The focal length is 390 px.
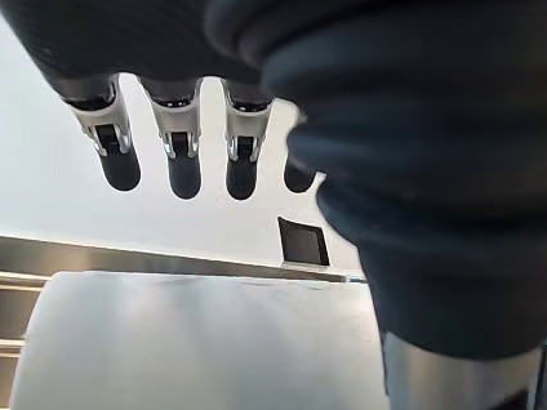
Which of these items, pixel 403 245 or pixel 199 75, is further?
pixel 199 75

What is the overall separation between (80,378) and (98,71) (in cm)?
6.4

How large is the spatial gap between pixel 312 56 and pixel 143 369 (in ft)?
0.212

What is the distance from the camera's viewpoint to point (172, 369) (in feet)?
0.256

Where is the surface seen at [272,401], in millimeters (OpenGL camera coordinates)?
(0, -43, -83)

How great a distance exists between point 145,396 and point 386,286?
0.050 m

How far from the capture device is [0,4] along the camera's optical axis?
2.58 inches

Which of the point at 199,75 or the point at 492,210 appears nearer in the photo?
the point at 492,210

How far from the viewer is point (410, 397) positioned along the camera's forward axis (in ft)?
0.224

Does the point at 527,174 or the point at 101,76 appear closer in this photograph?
the point at 527,174

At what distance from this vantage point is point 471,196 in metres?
0.047

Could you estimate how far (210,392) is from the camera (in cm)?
7.8

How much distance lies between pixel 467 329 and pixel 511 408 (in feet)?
0.059

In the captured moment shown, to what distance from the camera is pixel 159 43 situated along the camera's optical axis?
68 millimetres

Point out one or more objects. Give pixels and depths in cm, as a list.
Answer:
- dark ribbed cover [463,93]: 4.4 cm

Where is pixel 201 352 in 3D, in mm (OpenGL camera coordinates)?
(-11, -23, -61)

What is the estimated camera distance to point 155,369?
0.076 metres

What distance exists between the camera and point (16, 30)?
76mm
